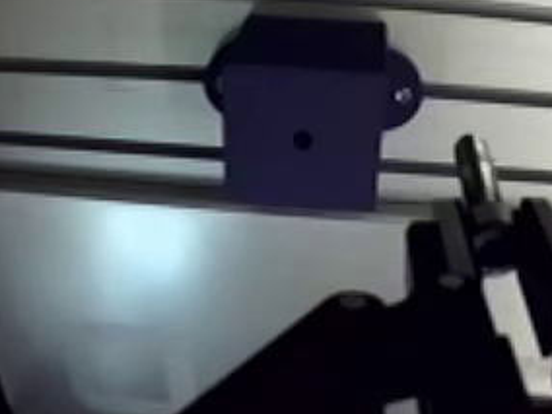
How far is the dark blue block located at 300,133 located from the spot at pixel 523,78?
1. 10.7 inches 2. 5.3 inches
2
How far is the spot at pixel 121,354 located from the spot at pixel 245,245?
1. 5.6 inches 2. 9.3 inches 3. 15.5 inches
1
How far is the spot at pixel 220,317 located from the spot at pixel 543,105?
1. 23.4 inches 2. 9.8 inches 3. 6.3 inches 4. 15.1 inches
2
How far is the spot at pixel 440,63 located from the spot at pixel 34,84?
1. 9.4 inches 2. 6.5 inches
1
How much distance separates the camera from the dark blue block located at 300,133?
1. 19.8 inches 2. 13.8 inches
2
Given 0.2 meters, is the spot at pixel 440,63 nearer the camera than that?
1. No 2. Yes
1
